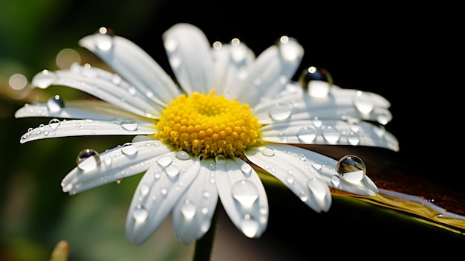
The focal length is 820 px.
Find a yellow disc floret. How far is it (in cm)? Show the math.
Pixel: (209, 126)
Edges: (158, 120), (258, 131)
Apparent size = √((258 - 158)² + (131 - 120)²) = 101 px
Physical size ≈ 1.2 cm
Depth = focal length · physical size / apparent size = 820 · 1.2 / 101 = 9.7 cm
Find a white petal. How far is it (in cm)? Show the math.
Pixel: (323, 106)
Edges: (256, 106), (388, 105)
Apparent size = √((388 - 256)² + (106 - 105)²) = 132 px
Physical size ≈ 1.7 cm
Depth = focal length · physical size / apparent size = 820 · 1.7 / 132 = 10.6 cm
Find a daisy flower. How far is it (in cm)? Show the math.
Pixel: (209, 128)
Edges: (15, 113), (396, 143)
Apparent size = √((396 - 15)² + (143 - 113)²) = 382 px
Physical size ≈ 4.5 cm
Depth = focal length · physical size / apparent size = 820 · 4.5 / 382 = 9.7 cm
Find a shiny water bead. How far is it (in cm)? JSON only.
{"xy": [316, 81], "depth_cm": 10.7}
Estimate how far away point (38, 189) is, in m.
0.140
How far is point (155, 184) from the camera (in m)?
0.083
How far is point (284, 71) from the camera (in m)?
0.111
